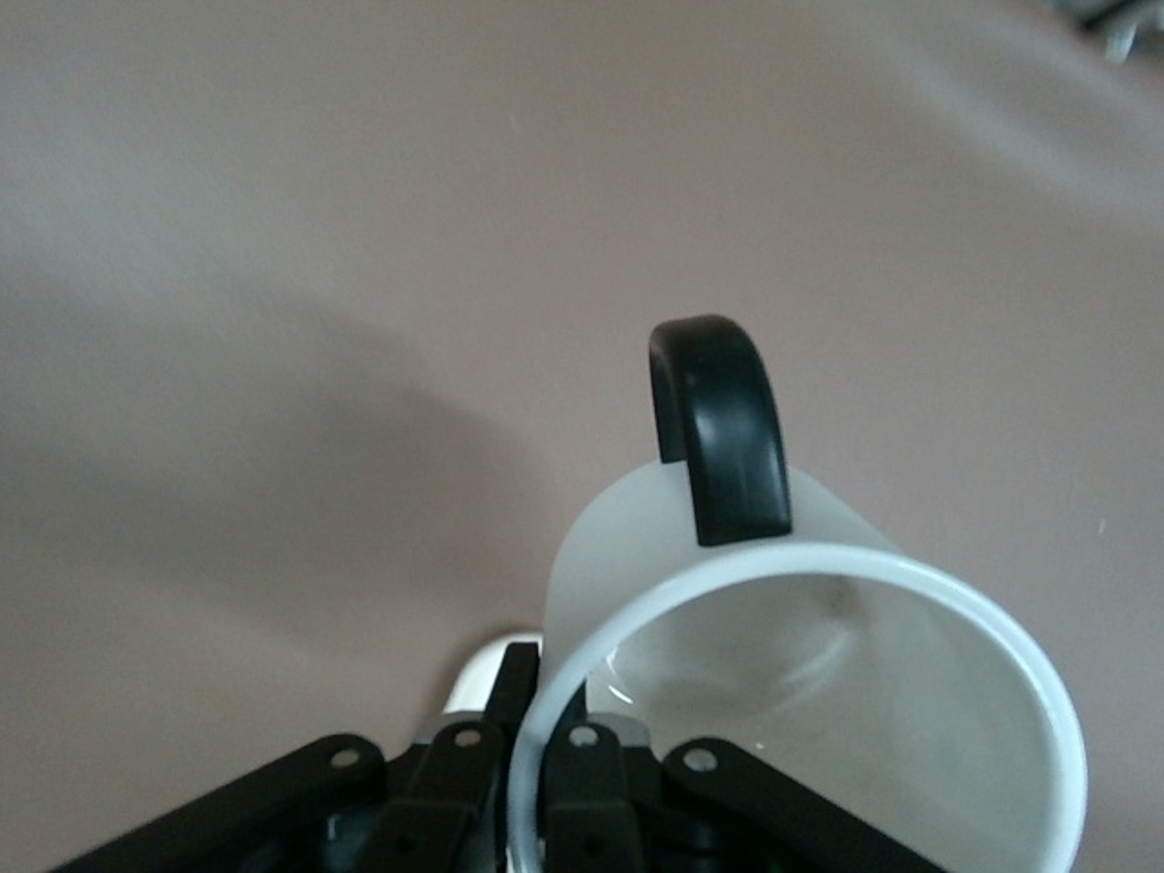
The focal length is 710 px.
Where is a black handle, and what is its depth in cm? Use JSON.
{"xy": [717, 422], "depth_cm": 11.2}
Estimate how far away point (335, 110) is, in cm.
29.7
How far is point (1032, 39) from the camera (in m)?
0.37
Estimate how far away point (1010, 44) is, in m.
0.37
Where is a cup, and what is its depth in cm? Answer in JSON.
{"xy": [710, 613], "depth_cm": 18.5}
